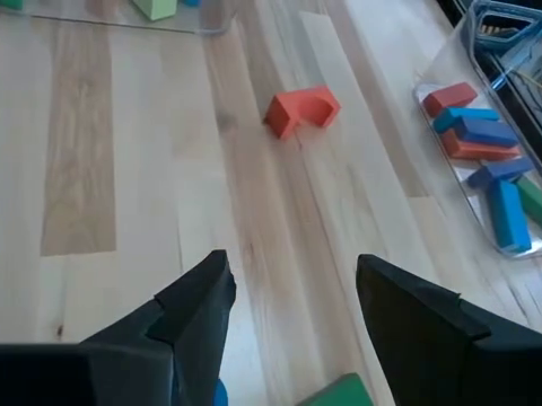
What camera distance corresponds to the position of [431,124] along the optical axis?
0.430m

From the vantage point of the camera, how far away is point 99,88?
30.8cm

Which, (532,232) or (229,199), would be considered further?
(532,232)

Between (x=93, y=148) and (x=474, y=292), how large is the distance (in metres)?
0.345

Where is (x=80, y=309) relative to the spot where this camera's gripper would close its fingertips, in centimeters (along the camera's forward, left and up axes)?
(11.5, 12.6, -4.7)

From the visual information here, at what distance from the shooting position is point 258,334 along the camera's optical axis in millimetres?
251

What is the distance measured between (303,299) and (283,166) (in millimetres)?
120

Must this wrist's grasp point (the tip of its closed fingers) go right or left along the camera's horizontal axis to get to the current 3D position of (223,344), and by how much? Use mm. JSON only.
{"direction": "left", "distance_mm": 21}

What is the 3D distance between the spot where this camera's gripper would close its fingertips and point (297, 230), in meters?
0.194

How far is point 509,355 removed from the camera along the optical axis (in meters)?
0.051

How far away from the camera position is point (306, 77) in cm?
40.1

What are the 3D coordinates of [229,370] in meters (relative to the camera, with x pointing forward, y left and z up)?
(0.234, 0.026, -0.108)

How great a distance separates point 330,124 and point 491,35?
25.0cm

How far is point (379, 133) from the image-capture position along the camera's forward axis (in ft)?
1.292

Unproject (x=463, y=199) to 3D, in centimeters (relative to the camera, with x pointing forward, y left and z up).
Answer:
(38.5, -20.1, 0.4)

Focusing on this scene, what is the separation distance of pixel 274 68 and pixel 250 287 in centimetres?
24.1

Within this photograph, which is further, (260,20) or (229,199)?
(260,20)

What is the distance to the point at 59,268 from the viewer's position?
231 mm

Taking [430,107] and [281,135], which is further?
[430,107]

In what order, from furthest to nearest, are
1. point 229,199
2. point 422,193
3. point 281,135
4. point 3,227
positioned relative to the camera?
point 422,193 > point 281,135 > point 229,199 > point 3,227

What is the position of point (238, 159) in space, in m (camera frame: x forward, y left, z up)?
(0.319, 0.028, 0.038)

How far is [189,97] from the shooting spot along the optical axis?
33.5 cm

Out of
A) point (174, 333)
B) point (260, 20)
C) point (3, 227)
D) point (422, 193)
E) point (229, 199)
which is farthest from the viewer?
point (260, 20)

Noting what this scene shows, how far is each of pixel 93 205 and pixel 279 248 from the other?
0.461ft

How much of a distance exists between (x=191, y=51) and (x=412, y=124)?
0.834ft

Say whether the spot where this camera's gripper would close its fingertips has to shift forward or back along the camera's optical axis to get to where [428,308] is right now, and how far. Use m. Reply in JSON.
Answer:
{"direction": "back", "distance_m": 0.039}

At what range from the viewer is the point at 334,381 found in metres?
0.251
